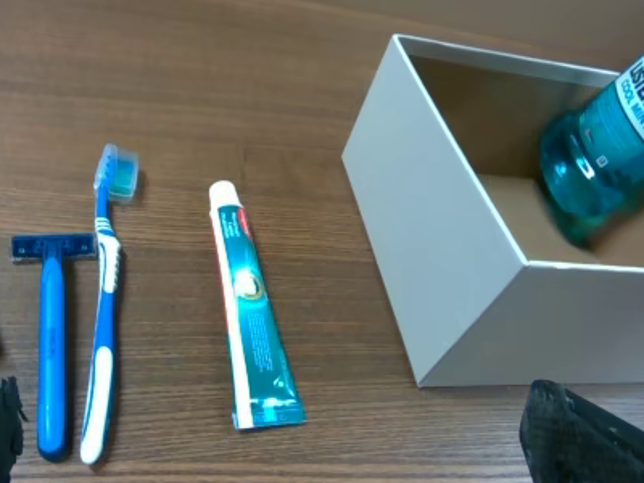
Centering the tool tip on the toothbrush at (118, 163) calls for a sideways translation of 4 inches to the left.
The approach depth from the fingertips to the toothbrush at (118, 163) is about 9 inches.
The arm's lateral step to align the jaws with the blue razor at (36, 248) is 5 inches to the left.
